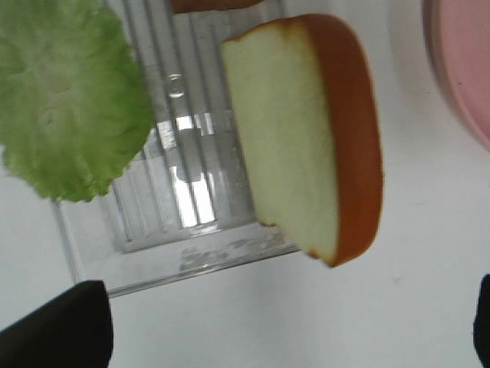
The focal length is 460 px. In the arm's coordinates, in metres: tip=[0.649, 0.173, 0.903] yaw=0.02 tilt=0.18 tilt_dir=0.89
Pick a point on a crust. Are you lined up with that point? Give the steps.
Crust: pixel (341, 56)
Spot straight below the gripper: (260, 190)
Gap right in the picture ≈ 0.022 m
Gap up in the picture ≈ 0.068 m
Picture right, in the arm's axes = (cos(yaw), sin(yaw)) = (cos(0.02), sin(0.02)) = (1.000, 0.020)
Picture up, in the arm's axes = (-sin(yaw), cos(yaw)) = (-0.020, 1.000)
Move = gap right * picture right + gap up * picture up = 0.022 * (1.000, 0.020) + 0.068 * (-0.020, 1.000) = (0.021, 0.068) m
New position = tip + move = (0.649, 0.173) + (0.021, 0.068) = (0.670, 0.241) m
Distance to move = sqrt(0.021^2 + 0.068^2) = 0.071 m
Lined up (within 0.02 m)? 0.071 >= 0.02, so no
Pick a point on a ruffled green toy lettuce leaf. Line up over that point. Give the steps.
Ruffled green toy lettuce leaf: pixel (75, 112)
Spot straight below the gripper: (260, 190)
Gap right in the picture ≈ -0.100 m
Gap up in the picture ≈ 0.038 m
Picture right, in the arm's axes = (cos(yaw), sin(yaw)) = (cos(0.02), sin(0.02)) = (1.000, 0.020)
Picture up, in the arm's axes = (-sin(yaw), cos(yaw)) = (-0.020, 1.000)
Move = gap right * picture right + gap up * picture up = -0.100 * (1.000, 0.020) + 0.038 * (-0.020, 1.000) = (-0.101, 0.036) m
New position = tip + move = (0.649, 0.173) + (-0.101, 0.036) = (0.548, 0.209) m
Distance to move = sqrt((-0.101)^2 + 0.036^2) = 0.107 m
Lined up before the move (within 0.02 m)? 0.107 >= 0.02, so no
